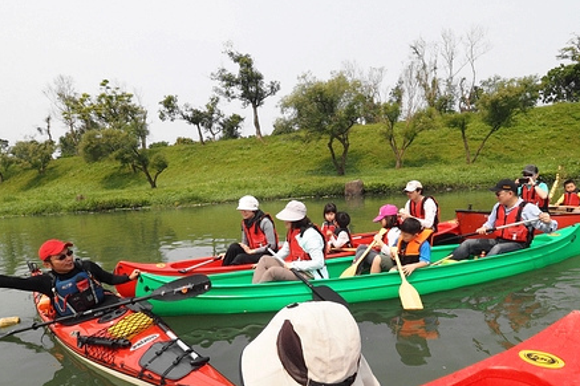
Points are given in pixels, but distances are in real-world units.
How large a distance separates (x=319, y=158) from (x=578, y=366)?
112 ft

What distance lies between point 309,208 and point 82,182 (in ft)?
101

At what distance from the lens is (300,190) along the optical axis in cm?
2596

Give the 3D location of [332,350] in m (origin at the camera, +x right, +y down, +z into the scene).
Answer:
(0.12, 0.45, 1.09)

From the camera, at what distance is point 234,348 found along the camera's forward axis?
5124 mm

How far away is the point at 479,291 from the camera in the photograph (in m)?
6.28

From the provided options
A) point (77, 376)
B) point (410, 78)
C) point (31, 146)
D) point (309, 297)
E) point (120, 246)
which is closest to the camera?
point (77, 376)

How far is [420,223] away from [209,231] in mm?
10426

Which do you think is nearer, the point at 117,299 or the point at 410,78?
the point at 117,299

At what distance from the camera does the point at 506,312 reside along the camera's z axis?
5.45 metres

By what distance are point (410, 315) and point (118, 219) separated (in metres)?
19.1

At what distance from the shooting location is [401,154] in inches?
1244

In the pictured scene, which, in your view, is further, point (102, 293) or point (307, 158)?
point (307, 158)

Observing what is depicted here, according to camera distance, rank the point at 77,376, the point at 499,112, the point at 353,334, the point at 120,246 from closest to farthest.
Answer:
the point at 353,334 → the point at 77,376 → the point at 120,246 → the point at 499,112

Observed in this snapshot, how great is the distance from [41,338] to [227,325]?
9.06 ft

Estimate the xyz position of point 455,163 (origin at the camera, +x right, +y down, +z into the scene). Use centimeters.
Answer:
(1313, -222, 3119)

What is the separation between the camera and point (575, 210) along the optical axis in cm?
1036

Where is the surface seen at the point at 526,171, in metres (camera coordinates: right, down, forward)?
(5.85, -0.51, 9.68)

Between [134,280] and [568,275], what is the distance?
24.4 feet

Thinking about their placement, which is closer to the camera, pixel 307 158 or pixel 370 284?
pixel 370 284

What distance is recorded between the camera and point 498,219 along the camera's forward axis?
7.22 m

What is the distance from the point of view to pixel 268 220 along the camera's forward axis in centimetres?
734

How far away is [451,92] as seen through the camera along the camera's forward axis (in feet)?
150
